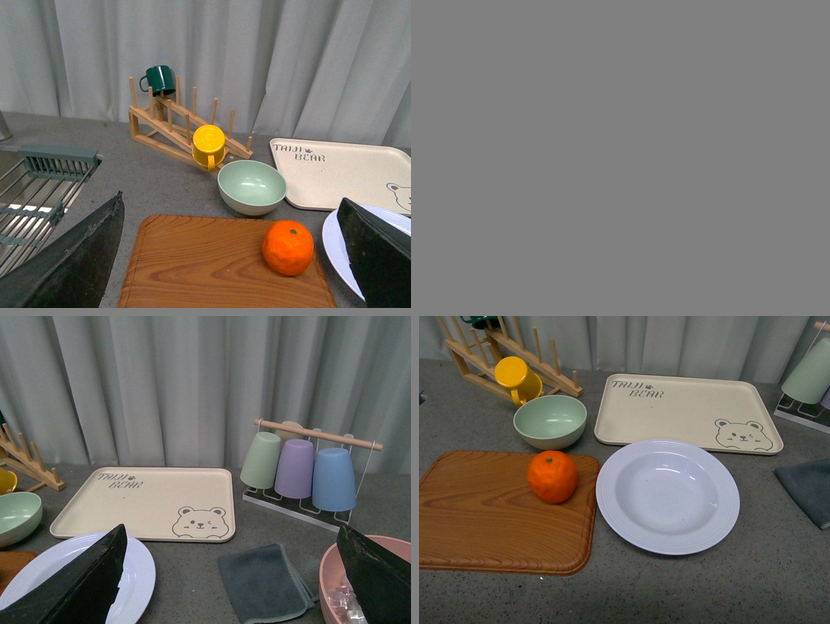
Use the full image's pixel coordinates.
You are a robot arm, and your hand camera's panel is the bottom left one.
the cup stand at (302, 473) left/right of gripper: right
fingertip plane to the cup stand at (302, 473): 358 mm
